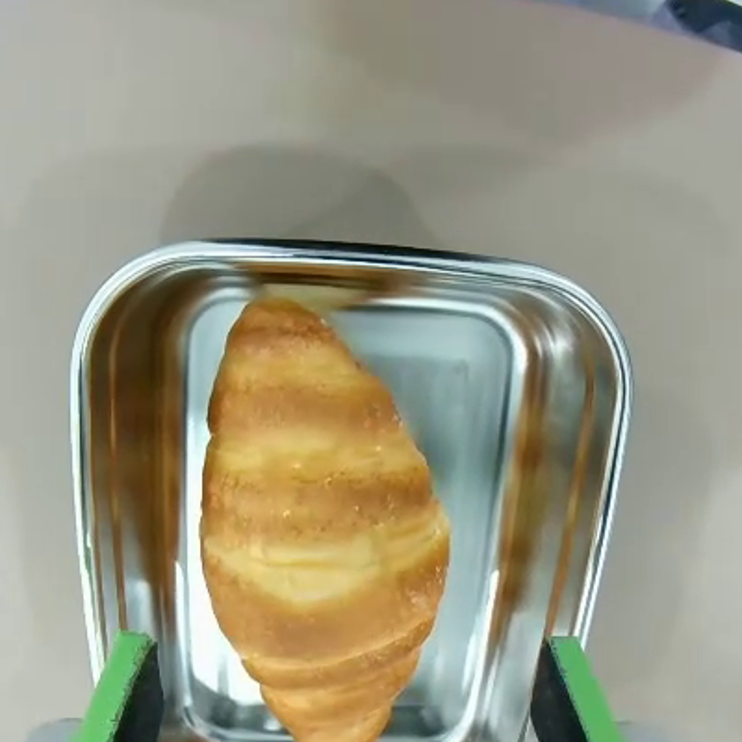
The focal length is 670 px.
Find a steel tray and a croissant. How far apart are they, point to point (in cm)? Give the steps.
Steel tray: at (590, 390), depth ≈ 15.4 cm
Croissant: at (321, 525), depth ≈ 16.0 cm
Gap in the image plane ≈ 7.2 cm
Depth gap = 16.0 − 15.4 = 0.6 cm
Distance = √(gap in the image plane² + depth gap²) = √(7.2² + 0.6²) = 7.2 cm
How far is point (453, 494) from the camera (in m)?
0.20
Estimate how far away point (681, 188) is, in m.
0.18
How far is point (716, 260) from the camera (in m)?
0.19
